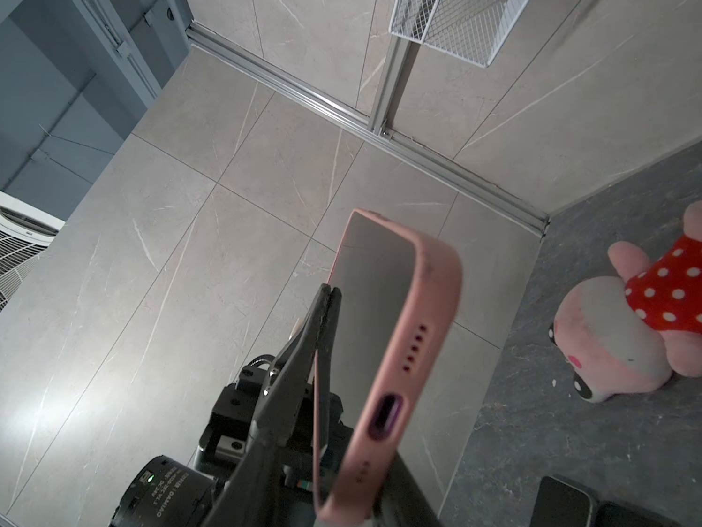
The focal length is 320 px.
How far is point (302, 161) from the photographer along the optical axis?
733mm

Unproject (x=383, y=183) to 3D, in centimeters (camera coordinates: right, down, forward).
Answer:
(7.1, -17.5, 74.4)

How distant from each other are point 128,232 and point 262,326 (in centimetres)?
35.4

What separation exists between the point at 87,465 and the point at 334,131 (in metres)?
0.816

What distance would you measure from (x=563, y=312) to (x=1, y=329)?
971 millimetres

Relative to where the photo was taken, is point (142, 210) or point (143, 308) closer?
point (143, 308)

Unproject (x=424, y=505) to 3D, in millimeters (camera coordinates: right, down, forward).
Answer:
(15, 46, 66)

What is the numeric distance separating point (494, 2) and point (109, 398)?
86.6 cm

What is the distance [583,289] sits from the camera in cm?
37.5

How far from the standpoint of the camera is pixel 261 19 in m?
0.652

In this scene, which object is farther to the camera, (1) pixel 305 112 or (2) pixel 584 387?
(1) pixel 305 112

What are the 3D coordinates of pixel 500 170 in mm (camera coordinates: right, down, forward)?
(313, -184, 700)

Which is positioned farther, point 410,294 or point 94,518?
point 94,518

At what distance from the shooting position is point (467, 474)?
1.759 ft

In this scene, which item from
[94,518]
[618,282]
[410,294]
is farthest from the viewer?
[94,518]

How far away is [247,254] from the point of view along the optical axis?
669 millimetres

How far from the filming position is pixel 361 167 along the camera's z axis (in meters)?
0.746

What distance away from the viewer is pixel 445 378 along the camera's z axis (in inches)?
26.65

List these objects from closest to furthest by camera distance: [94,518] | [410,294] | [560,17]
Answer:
[410,294]
[560,17]
[94,518]

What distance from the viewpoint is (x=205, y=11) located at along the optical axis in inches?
28.07

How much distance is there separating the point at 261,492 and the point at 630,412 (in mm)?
427

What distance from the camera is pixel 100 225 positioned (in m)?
0.646

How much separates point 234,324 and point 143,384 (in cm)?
20.1
